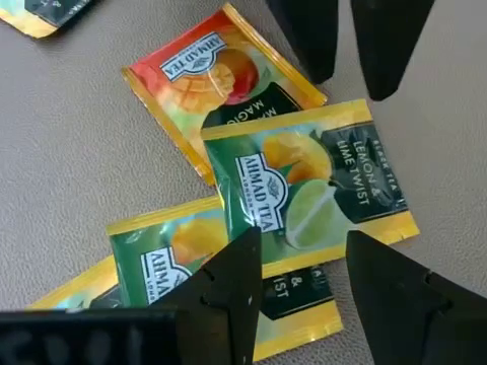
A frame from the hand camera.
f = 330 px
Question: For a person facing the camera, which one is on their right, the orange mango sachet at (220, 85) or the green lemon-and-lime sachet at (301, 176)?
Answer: the orange mango sachet

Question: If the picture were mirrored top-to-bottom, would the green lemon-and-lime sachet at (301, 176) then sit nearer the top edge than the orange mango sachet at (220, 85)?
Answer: yes

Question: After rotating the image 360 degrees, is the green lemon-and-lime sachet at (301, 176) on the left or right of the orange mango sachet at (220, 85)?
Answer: right

